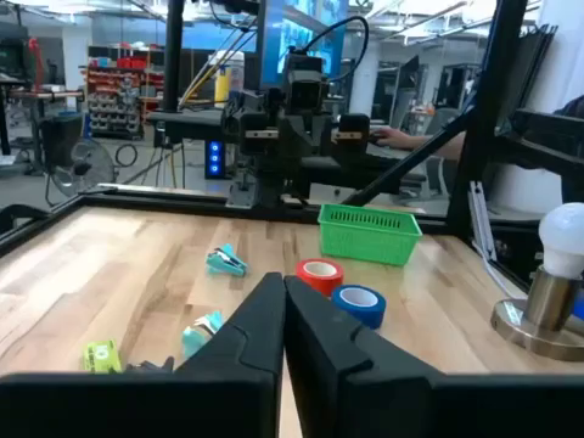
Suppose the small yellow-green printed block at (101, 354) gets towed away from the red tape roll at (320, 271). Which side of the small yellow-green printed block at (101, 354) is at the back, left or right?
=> right
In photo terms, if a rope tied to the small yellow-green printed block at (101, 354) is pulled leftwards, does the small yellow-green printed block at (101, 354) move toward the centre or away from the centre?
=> away from the centre
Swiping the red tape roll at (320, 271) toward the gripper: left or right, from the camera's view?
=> left
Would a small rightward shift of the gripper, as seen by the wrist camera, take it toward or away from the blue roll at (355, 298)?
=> toward
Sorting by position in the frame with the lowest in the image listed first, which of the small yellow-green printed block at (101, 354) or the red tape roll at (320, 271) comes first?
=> the small yellow-green printed block
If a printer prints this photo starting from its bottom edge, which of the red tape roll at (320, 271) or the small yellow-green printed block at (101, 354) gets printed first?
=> the small yellow-green printed block
